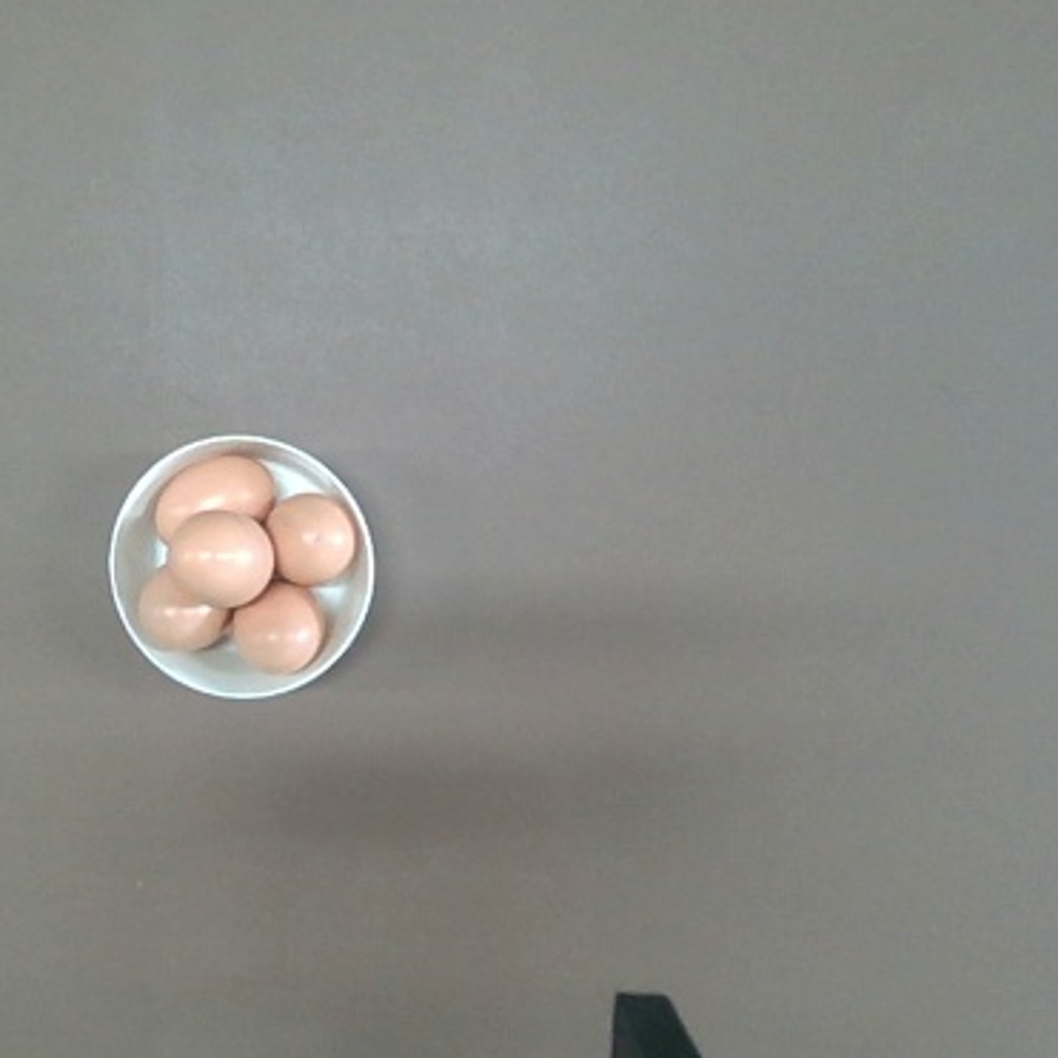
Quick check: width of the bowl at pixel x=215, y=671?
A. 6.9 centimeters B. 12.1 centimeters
B. 12.1 centimeters
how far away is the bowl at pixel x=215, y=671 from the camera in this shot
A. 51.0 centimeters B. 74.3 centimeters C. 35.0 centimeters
A. 51.0 centimeters
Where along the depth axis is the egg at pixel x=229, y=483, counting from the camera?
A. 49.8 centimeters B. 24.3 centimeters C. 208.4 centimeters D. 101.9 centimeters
A. 49.8 centimeters
